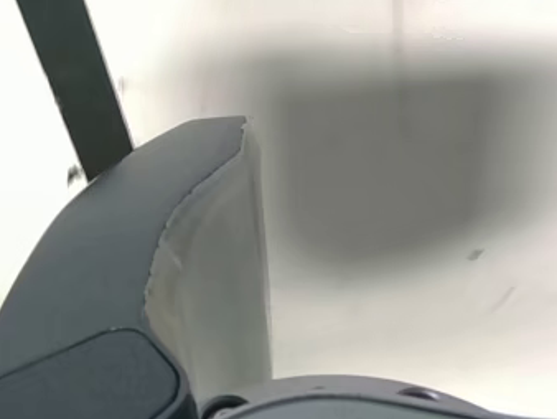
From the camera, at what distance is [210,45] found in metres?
0.197

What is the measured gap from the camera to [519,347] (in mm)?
294

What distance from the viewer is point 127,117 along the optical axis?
210 millimetres

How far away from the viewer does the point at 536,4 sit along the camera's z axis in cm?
19.7

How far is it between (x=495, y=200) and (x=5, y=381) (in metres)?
0.205

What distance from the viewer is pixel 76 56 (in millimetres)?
196

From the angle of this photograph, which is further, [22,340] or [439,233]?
[439,233]

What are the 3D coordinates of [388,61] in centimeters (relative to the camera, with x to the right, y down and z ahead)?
(3.5, -4.7, 20.5)

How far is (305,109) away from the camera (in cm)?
21.3

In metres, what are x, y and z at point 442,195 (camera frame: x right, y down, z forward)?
(0.060, -0.005, 0.239)

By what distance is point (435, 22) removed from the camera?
0.649ft

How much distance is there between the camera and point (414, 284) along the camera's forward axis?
266 mm

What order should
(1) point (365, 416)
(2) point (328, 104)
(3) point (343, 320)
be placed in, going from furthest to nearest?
(3) point (343, 320) → (2) point (328, 104) → (1) point (365, 416)

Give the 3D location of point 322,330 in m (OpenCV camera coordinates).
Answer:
(0.018, 0.052, 0.279)

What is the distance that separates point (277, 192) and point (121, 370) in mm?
166

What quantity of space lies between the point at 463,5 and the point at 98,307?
15.9cm

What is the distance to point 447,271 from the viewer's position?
10.33 inches

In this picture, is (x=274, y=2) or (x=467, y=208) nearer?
(x=274, y=2)

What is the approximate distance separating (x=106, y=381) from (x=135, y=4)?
0.144 meters

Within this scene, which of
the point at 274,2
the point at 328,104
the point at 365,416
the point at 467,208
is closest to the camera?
the point at 365,416

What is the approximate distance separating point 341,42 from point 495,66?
5.1cm

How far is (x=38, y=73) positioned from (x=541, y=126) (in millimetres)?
169

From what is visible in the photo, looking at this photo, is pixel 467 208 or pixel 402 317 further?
pixel 402 317
